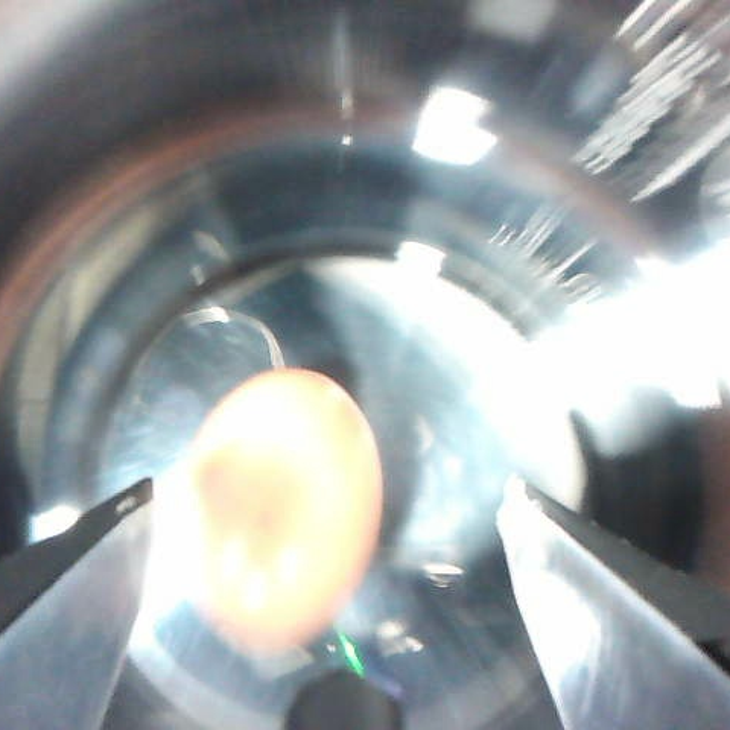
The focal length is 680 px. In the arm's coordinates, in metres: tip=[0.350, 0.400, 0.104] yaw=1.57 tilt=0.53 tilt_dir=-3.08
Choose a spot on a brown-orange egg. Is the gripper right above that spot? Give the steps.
Brown-orange egg: pixel (282, 508)
Where the gripper would land: (332, 495)
Offset right in the picture ≈ -0.010 m
Offset up in the picture ≈ -0.002 m
Picture right, in the arm's axes = (cos(yaw), sin(yaw)) = (cos(1.57), sin(1.57)) = (0.001, 1.000)
Picture up, in the arm's axes = (-sin(yaw), cos(yaw)) = (-1.000, 0.001)
Move = offset right · picture right + offset up · picture up = -0.010 · (0.001, 1.000) + (-0.002) · (-1.000, 0.001) = (0.002, -0.010) m
New position = tip + move = (0.350, 0.400) + (0.002, -0.010) = (0.352, 0.390) m
Length of the move = √(0.002² + (-0.010)²) = 0.010 m
Lined up (within 0.02 m)? 0.010 < 0.02, so yes
